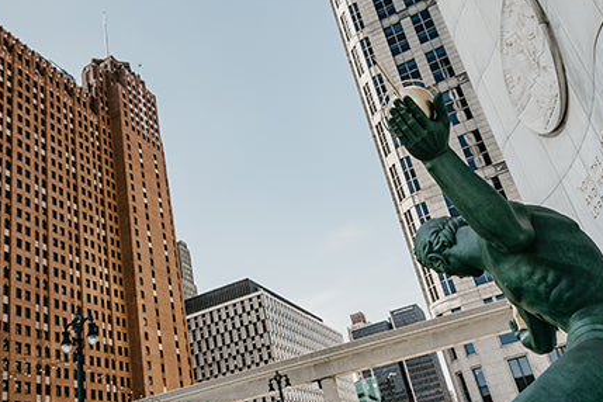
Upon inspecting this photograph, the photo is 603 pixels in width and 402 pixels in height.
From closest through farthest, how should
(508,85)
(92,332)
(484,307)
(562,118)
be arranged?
(562,118) → (508,85) → (92,332) → (484,307)

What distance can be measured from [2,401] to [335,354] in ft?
159

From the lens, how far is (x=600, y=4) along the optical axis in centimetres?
410

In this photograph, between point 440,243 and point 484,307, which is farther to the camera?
point 484,307

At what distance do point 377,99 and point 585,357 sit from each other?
66.4m

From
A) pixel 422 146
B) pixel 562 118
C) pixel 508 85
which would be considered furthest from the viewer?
pixel 508 85

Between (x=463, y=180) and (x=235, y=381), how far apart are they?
3455 centimetres

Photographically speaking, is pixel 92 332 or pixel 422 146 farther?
pixel 92 332

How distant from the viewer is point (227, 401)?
3506 centimetres

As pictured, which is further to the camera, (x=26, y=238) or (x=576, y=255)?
(x=26, y=238)

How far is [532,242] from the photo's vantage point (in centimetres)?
356

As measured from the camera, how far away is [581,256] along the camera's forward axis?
3582 mm

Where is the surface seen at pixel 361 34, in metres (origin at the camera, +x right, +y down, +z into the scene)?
(8.03, -22.33, 71.19)

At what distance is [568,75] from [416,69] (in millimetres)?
65696

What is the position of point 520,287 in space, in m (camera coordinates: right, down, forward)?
(1.53, 0.61, 3.67)

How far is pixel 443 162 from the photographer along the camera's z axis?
3256 mm

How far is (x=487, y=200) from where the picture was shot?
3282 mm

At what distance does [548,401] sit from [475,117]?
208ft

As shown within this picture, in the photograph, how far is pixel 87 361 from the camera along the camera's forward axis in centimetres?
7479

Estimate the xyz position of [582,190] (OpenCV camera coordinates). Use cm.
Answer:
(282, -10, 534)

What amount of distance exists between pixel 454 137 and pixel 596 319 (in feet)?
200

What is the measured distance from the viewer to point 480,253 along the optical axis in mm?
3828

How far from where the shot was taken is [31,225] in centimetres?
7727
